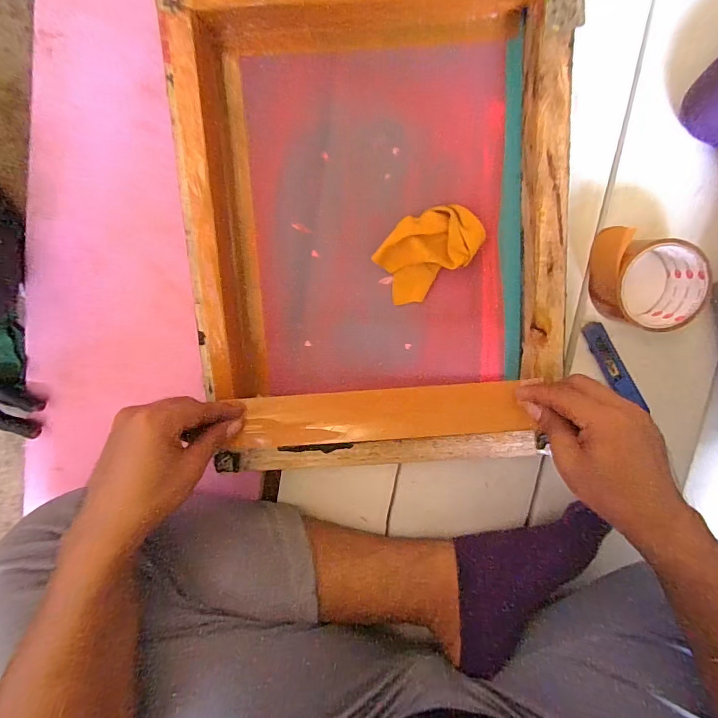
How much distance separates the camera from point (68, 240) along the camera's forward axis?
1.323 ft

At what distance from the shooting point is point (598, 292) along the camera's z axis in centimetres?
41.4

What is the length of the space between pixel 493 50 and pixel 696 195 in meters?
0.25

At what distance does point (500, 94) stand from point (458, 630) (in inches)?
21.59

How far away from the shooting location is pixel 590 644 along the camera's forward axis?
42.0 centimetres

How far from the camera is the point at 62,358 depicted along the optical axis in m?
0.45

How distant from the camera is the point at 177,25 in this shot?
1.041 feet

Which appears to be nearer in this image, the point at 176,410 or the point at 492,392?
the point at 176,410

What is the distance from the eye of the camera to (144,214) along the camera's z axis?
409 mm

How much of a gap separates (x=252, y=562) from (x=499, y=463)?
29.0cm

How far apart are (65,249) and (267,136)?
240mm

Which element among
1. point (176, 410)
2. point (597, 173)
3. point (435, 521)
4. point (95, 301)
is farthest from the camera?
point (435, 521)

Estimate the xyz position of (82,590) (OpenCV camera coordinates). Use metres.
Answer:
(-0.197, 0.162, 0.306)

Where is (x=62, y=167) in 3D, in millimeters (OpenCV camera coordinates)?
(-294, -192, 382)

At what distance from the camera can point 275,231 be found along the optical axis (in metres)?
0.40

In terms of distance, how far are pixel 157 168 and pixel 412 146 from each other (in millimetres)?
263

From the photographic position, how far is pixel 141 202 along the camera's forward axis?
405mm

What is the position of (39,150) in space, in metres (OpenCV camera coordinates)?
(-0.311, -0.206, 0.374)

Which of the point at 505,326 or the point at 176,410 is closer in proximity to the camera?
the point at 176,410

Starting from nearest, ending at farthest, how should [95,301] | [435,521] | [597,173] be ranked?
[597,173], [95,301], [435,521]

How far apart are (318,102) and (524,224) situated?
23.5 cm

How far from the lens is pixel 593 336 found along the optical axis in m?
0.42
